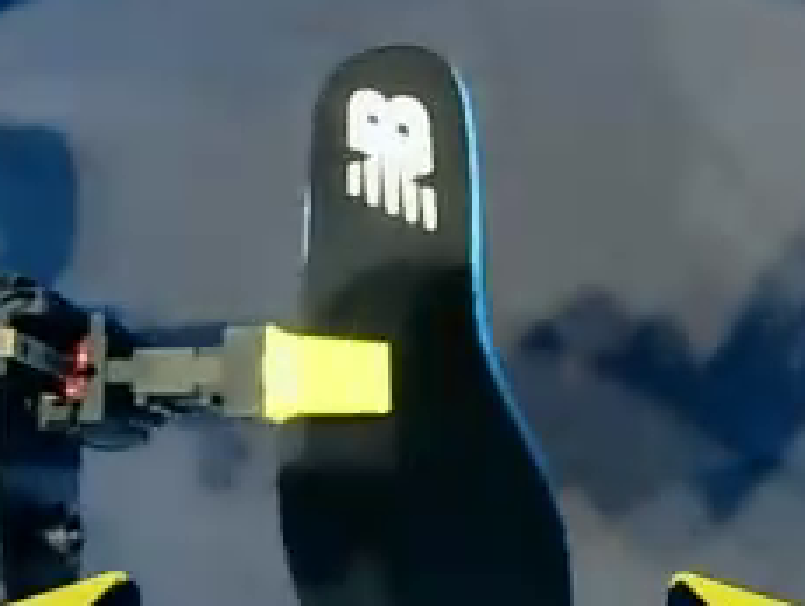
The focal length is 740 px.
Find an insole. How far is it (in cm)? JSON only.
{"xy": [421, 516], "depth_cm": 22.0}
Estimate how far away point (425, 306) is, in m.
0.236
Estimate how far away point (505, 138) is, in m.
0.495
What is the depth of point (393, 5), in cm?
51.3
